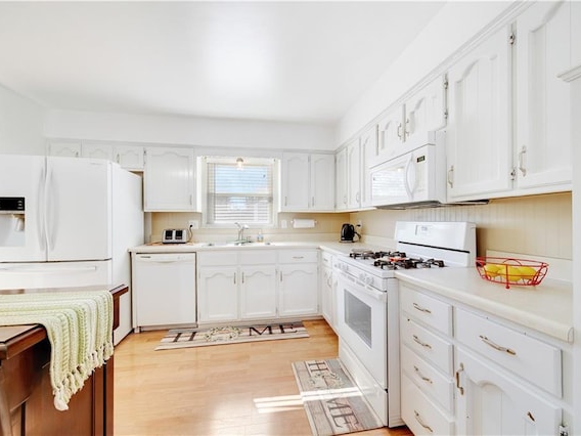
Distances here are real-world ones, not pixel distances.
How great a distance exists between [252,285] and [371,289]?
5.81 ft

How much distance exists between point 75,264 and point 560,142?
3466mm

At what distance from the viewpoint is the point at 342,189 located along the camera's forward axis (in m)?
3.44

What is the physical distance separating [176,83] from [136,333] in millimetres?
2659

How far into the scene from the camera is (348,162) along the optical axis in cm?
323

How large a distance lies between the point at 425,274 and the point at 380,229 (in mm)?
1600

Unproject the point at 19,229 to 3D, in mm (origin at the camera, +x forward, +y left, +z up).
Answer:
(2441, 2455, -108)

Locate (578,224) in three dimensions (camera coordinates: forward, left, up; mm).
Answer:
(713, -769, -18)

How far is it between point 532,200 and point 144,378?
2888 millimetres

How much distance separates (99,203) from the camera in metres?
2.53

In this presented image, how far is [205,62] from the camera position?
86.6 inches

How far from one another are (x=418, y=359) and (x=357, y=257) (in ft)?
2.82

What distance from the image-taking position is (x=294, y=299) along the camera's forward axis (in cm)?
322

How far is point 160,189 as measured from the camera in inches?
131

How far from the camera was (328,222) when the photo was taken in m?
3.89

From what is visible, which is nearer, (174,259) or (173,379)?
(173,379)

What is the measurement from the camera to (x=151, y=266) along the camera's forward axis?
117 inches

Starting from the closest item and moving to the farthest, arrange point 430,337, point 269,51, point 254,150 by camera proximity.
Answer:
1. point 430,337
2. point 269,51
3. point 254,150

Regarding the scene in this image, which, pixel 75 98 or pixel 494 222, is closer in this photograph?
pixel 494 222

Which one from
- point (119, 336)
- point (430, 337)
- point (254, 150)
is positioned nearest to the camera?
point (430, 337)

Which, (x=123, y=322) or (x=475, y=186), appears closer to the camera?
(x=475, y=186)

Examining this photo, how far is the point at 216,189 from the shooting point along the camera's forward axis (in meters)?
3.77

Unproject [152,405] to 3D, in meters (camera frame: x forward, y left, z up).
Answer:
(1.81, 0.93, -1.27)
